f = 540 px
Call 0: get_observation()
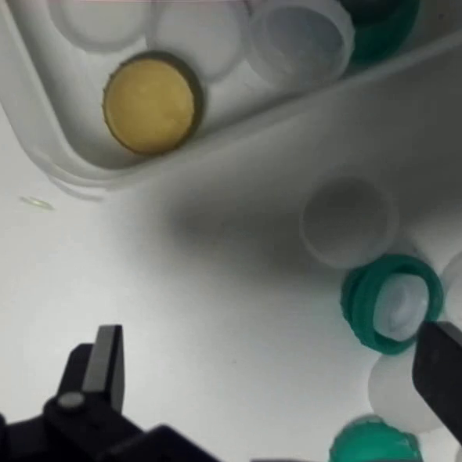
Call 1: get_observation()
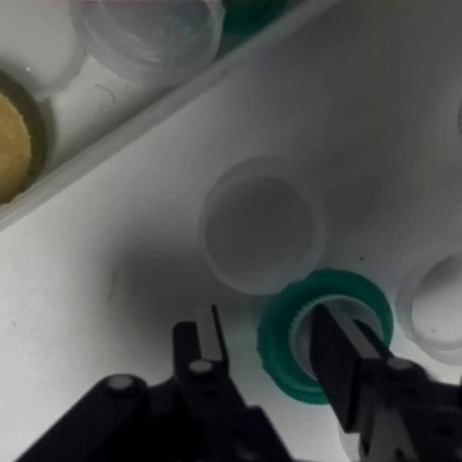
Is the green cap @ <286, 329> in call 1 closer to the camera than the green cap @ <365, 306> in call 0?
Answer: Yes.
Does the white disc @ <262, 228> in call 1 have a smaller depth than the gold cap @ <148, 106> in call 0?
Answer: Yes.
